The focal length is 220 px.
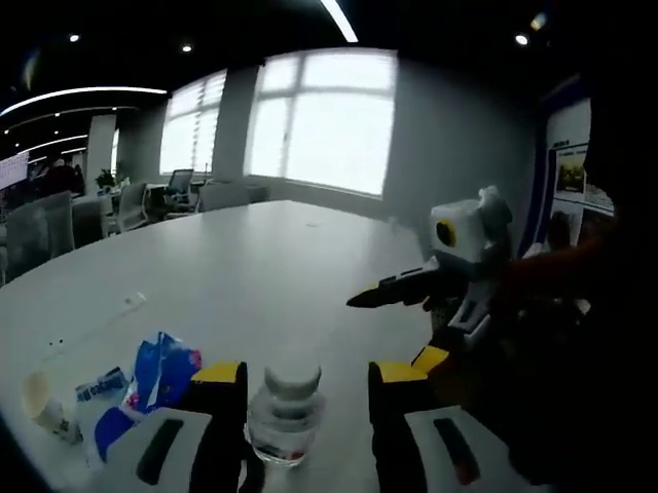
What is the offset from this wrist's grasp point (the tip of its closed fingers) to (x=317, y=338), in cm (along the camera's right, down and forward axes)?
(-0.8, 9.8, 25.5)

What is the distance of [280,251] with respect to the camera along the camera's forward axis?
694 millimetres

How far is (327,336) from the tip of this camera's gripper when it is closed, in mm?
279

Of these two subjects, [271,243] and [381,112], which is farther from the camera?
[381,112]

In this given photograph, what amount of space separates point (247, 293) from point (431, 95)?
8.043 ft

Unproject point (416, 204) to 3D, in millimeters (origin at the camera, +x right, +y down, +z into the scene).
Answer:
(970, -543, 2064)

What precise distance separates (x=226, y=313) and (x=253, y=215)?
0.742m

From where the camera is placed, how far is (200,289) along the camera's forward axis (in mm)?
460

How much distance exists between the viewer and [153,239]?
67.2cm

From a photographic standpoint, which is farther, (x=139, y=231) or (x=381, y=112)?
(x=381, y=112)

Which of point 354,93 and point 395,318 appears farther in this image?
point 354,93

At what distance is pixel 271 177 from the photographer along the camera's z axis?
9.679 ft

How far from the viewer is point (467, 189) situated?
1.705 meters

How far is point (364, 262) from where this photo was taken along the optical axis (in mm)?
688

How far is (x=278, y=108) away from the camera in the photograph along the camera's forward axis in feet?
8.494

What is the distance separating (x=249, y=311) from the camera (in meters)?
0.419

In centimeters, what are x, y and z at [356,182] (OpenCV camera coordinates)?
(38.1, -86.5, 239.1)

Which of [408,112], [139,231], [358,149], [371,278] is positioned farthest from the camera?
[358,149]

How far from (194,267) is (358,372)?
501mm

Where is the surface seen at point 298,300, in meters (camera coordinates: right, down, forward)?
(-0.054, 0.096, 0.476)

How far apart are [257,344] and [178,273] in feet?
1.104

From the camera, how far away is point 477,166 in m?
1.574

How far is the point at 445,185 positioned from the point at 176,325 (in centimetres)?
227.7

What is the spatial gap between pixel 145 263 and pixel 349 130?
2441 millimetres

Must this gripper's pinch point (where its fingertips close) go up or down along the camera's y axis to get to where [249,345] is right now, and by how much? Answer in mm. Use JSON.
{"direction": "down", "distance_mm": 102}

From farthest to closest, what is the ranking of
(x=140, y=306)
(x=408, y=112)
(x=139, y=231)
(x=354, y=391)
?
(x=408, y=112), (x=139, y=231), (x=140, y=306), (x=354, y=391)

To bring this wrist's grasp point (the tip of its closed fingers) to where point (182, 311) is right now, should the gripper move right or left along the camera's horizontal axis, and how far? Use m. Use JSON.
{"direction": "left", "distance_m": 0.293}
